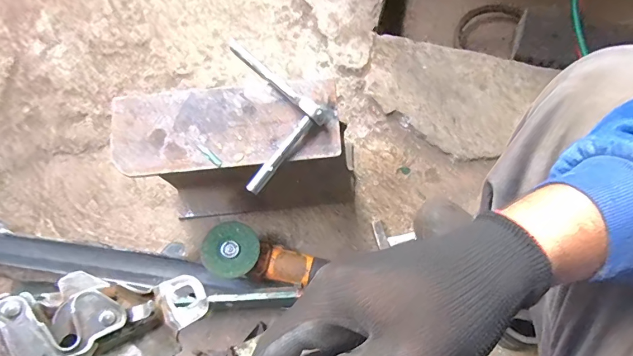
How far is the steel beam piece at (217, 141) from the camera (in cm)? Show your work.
Opposite edges: (112, 162), (342, 138)
True size across the line of sight ≈ 39.7 cm
Size in pixels = √((342 − 112)² + (162 − 138)²) = 231 px
Focal length ≈ 400 px
Distance from the camera = focal length × true size / size in pixels = 400 × 39.7 / 231 = 68.7 cm
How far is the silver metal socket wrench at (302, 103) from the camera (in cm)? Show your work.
Opposite edges: (252, 54), (252, 193)
True size across the line of sight ≈ 19.5 cm
Size in pixels = 193 − 54 = 139 px
Distance from the camera = focal length × true size / size in pixels = 400 × 19.5 / 139 = 56.1 cm
